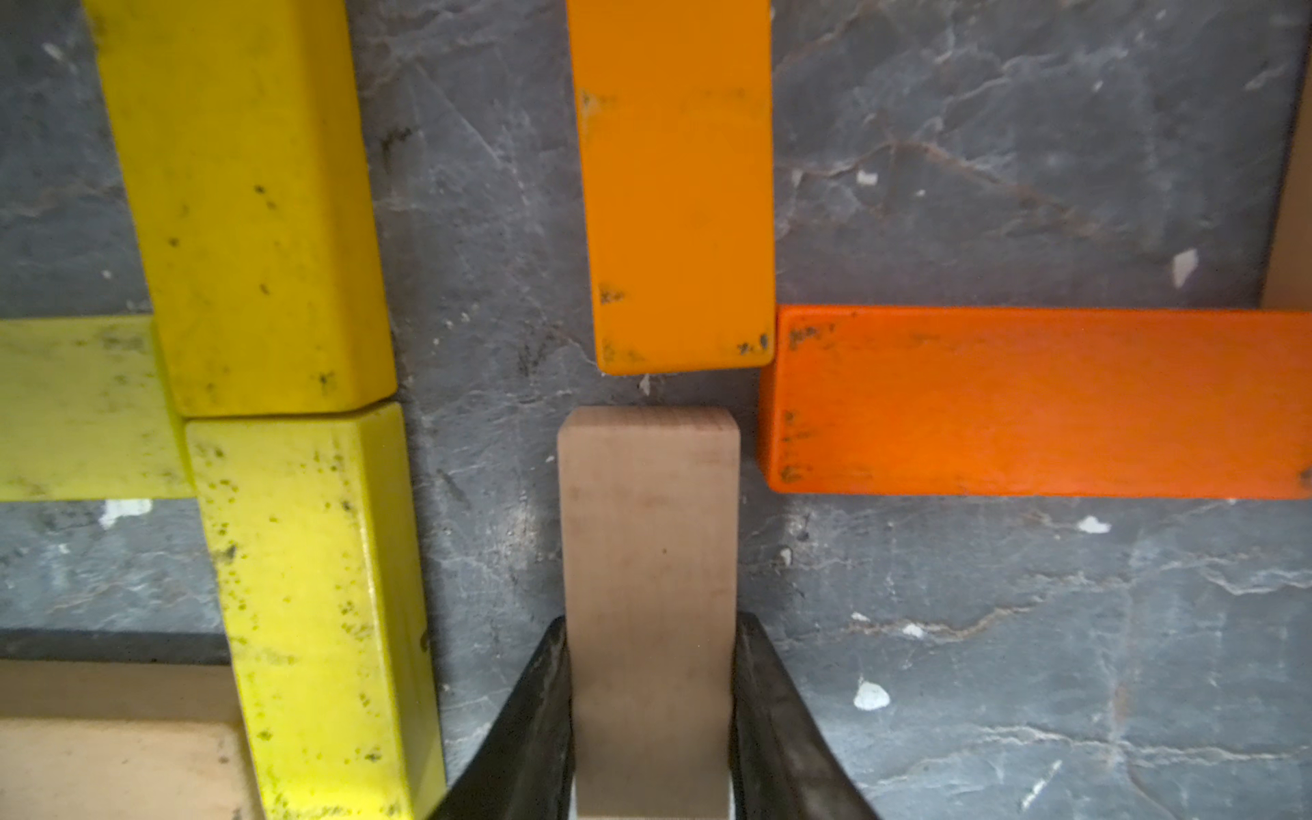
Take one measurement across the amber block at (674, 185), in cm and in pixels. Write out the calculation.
True size ~ 2.8 cm
Endpoints: (584, 187), (773, 184)
Apparent size = sqrt((773 - 584)**2 + (187 - 184)**2) = 189 px
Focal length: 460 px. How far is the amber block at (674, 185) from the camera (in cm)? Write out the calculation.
Distance from the camera = focal length * true size / apparent size = 460 * 2.8 / 189 = 6.8 cm
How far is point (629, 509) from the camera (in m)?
0.075
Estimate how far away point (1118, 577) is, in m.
0.093
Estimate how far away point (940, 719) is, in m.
0.100
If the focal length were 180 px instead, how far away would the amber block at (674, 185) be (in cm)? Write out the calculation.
Distance from the camera = focal length * true size / apparent size = 180 * 2.8 / 189 = 2.7 cm
